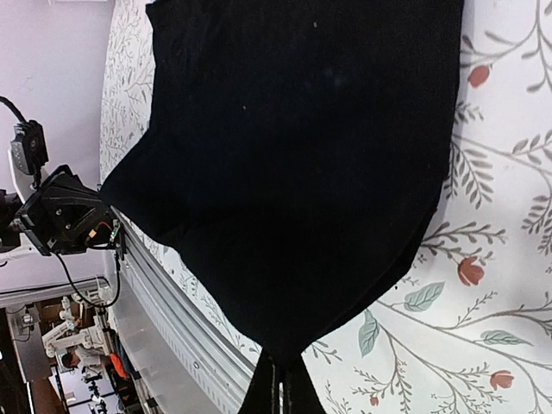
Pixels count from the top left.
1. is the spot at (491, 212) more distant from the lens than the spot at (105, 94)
no
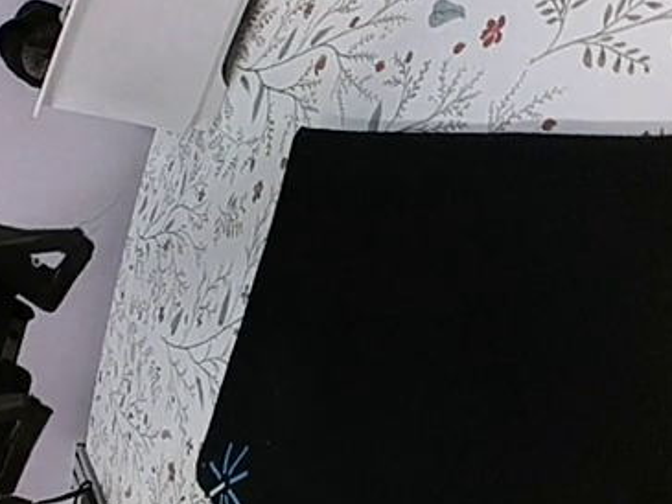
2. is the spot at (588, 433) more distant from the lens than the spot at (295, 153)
no
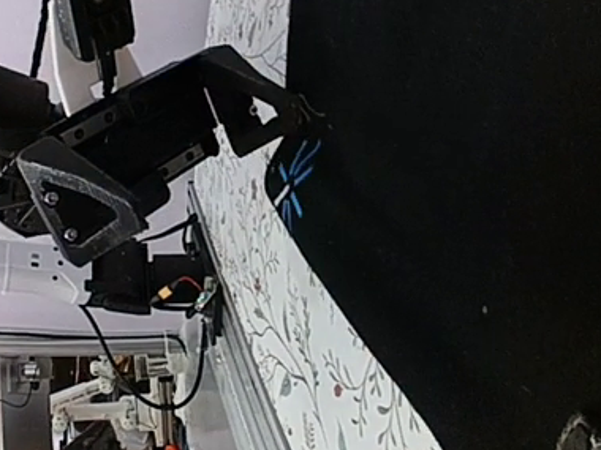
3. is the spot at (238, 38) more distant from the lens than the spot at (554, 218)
yes
